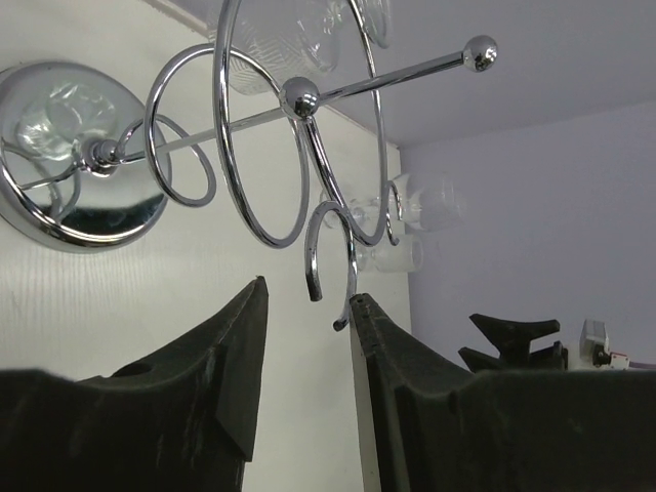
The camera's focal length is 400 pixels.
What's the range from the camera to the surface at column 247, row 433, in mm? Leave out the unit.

90

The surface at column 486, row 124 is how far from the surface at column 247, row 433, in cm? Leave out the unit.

91.1

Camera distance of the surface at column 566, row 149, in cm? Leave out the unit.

86.1

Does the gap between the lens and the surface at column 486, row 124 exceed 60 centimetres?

yes

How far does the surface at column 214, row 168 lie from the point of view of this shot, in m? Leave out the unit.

0.448

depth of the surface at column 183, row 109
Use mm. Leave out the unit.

415

